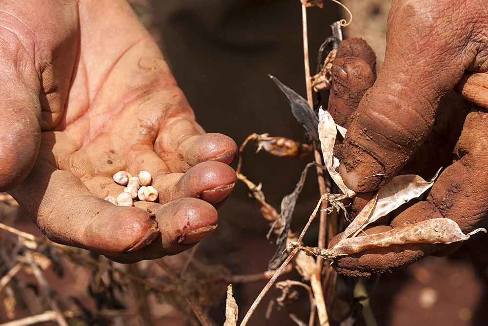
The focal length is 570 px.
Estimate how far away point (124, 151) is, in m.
0.28
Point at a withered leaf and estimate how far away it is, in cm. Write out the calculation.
Position in the image: (286, 220)
Opposite edges: (273, 269), (309, 163)
Size in pixels = √((309 − 273)² + (269 − 163)²) = 112 px
True size ≈ 5.5 cm
Distance = focal length × true size ÷ size in pixels = 570 × 5.5 ÷ 112 = 28.0 cm
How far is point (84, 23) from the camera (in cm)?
31.2
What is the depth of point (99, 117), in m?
0.30
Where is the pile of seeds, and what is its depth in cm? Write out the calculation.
Position in the image: (133, 188)
Opposite edges: (105, 197), (153, 187)
Size in pixels = √((153 − 105)² + (197 − 187)²) = 49 px
True size ≈ 2.2 cm
Distance = focal length × true size ÷ size in pixels = 570 × 2.2 ÷ 49 = 25.6 cm
